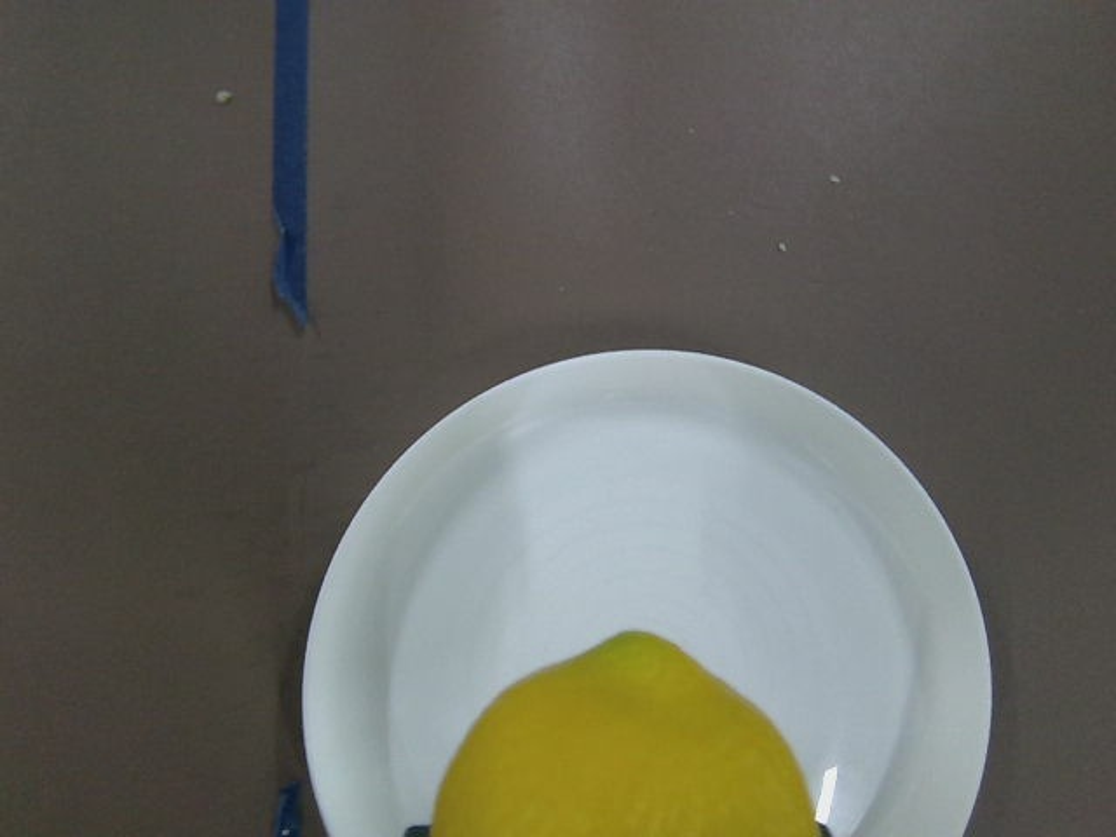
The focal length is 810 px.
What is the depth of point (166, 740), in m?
0.22
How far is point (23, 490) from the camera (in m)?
0.22
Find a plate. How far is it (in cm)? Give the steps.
Location: (646, 506)
Edge pixels: (319, 593), (975, 593)
Apparent size = 975 − 319 = 656 px
Physical size ≈ 17.7 cm
Distance = focal length × physical size ÷ apparent size = 810 × 17.7 ÷ 656 = 21.9 cm
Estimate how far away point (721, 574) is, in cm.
23.4
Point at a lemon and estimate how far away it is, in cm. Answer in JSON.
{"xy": [626, 741], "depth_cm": 16.5}
